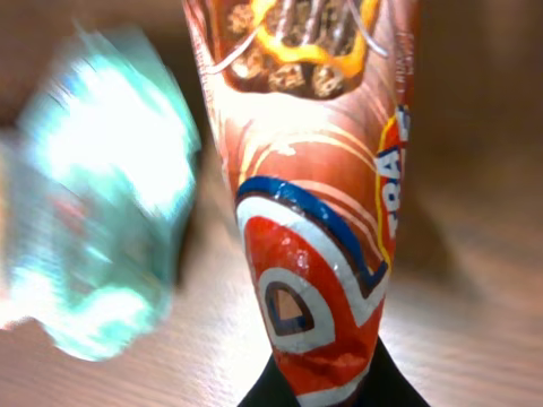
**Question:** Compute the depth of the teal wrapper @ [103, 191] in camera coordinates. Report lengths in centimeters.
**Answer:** around 12.5 centimeters

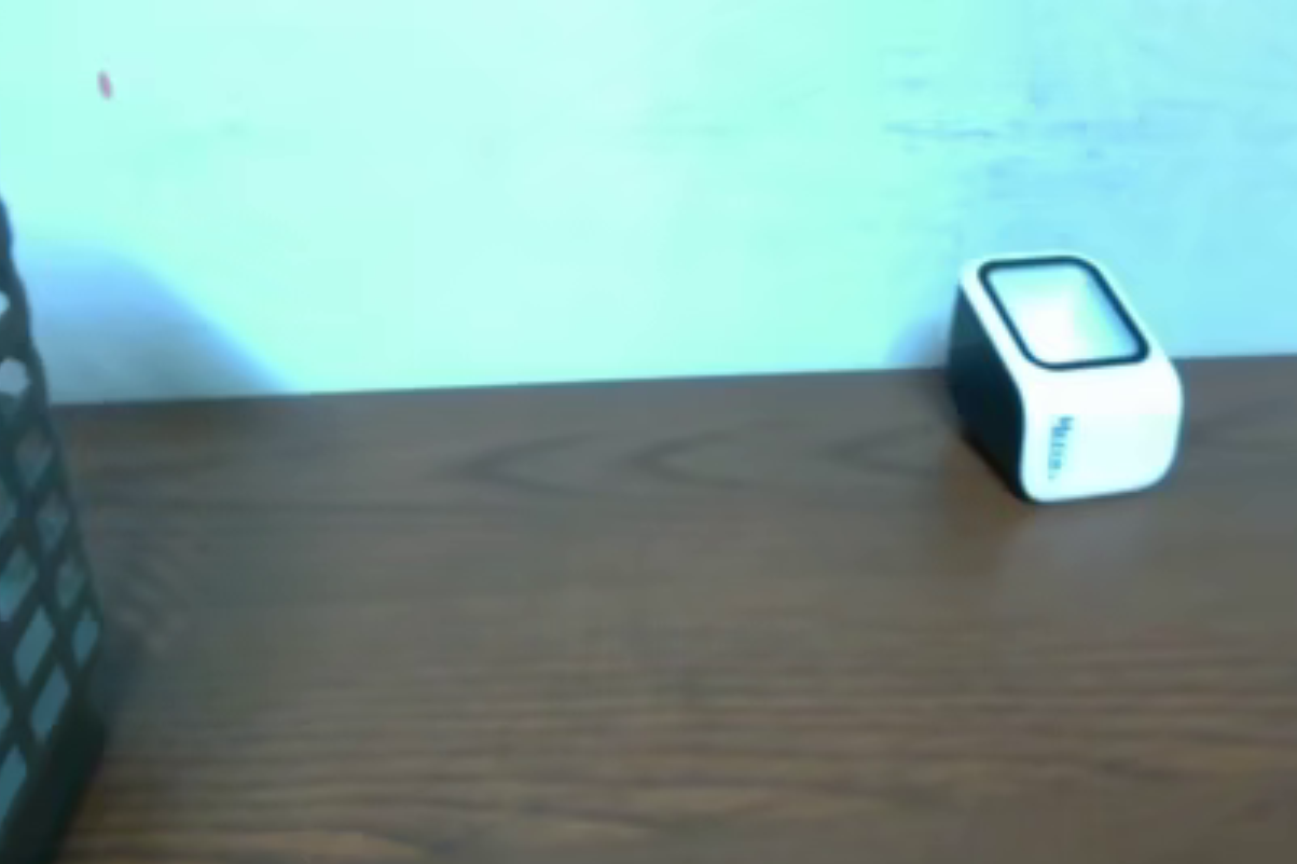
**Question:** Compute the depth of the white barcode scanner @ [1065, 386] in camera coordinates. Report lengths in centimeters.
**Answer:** around 50.4 centimeters

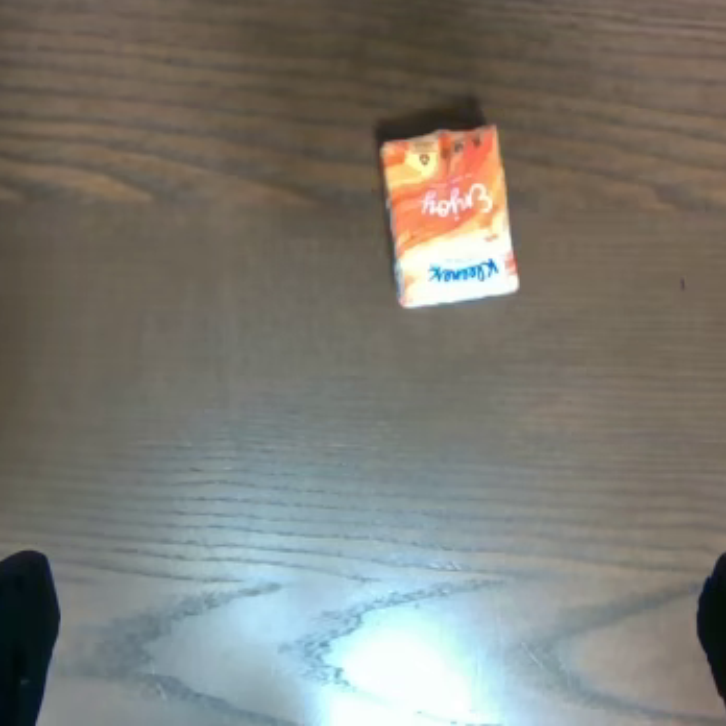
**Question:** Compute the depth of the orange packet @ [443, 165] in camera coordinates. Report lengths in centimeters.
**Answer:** around 29.5 centimeters

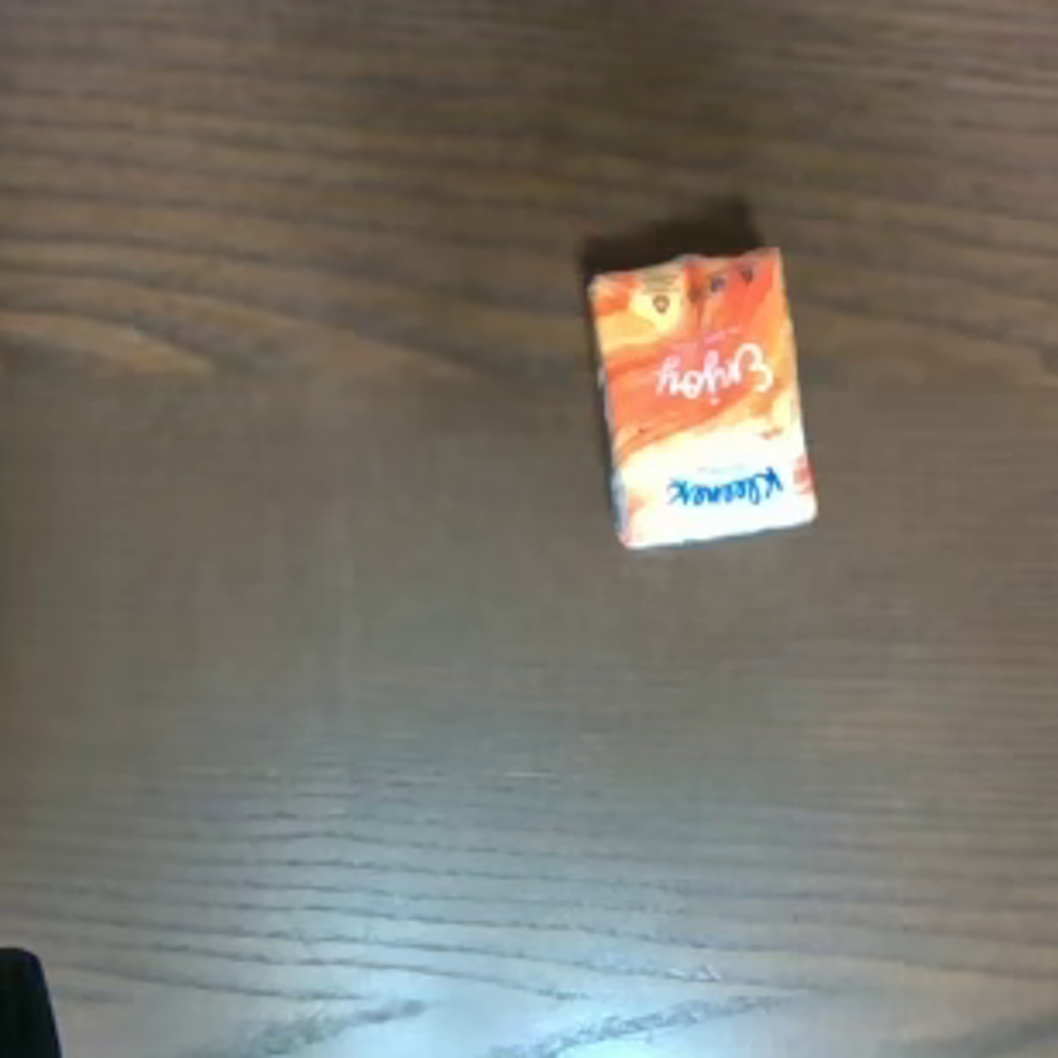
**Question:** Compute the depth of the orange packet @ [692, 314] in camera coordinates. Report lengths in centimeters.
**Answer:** around 29.5 centimeters

